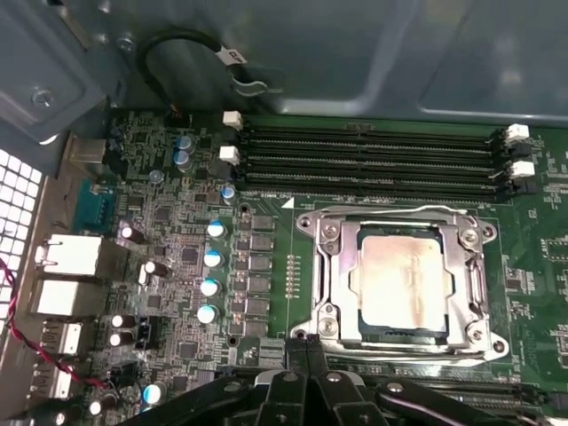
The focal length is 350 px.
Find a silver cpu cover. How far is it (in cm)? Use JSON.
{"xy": [399, 272], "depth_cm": 16.8}
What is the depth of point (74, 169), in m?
0.171
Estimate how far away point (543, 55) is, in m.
0.149
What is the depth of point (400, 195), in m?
0.185
